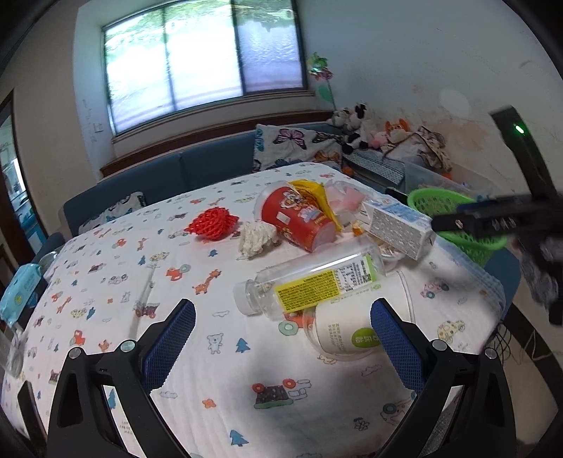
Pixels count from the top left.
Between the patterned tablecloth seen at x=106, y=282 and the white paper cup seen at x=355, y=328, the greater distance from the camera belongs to the patterned tablecloth.
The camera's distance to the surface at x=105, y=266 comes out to 36.5cm.
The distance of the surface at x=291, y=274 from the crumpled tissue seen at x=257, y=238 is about 11.6cm.
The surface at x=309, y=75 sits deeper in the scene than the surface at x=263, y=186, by 119.7cm.
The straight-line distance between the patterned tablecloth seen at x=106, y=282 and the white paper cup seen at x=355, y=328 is 44.3cm.
